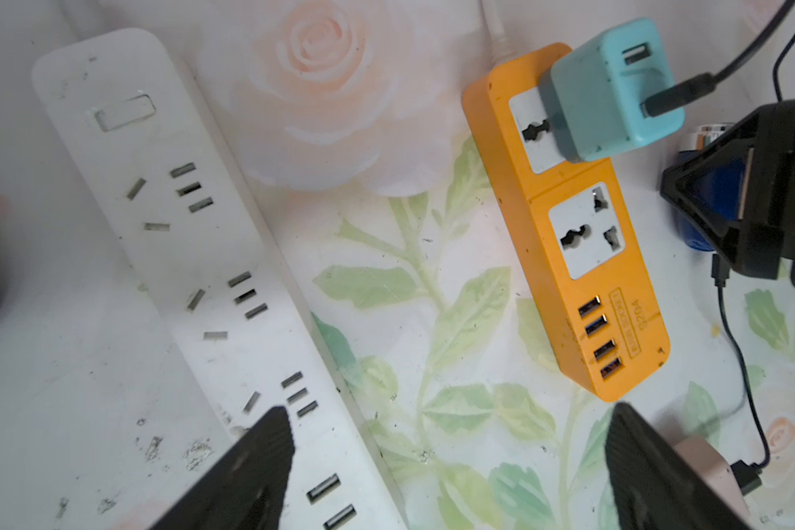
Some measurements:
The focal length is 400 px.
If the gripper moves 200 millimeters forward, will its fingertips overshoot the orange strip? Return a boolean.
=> True
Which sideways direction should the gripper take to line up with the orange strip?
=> Right
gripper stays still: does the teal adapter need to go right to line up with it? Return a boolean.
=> False
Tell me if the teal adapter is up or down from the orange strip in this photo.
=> Up
